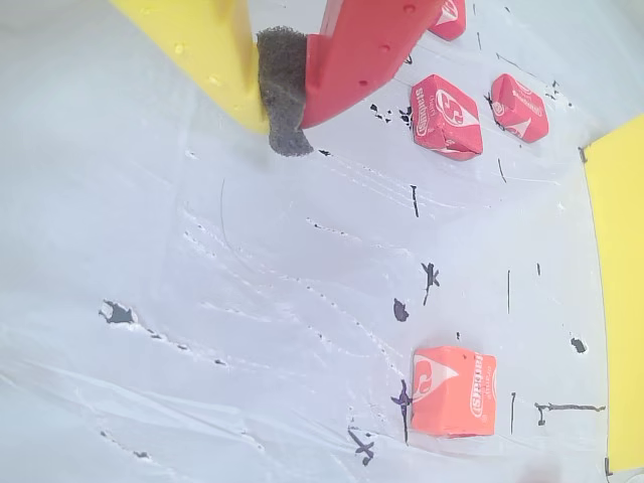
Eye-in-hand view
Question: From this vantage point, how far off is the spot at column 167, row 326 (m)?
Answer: 0.110 meters.

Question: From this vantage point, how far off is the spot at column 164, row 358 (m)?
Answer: 0.107 meters.

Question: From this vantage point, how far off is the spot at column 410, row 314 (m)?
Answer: 0.157 meters.

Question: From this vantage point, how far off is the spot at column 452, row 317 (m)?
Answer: 0.169 meters.

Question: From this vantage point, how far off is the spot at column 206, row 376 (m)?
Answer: 0.111 meters.

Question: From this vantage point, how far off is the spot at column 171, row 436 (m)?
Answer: 0.101 meters.

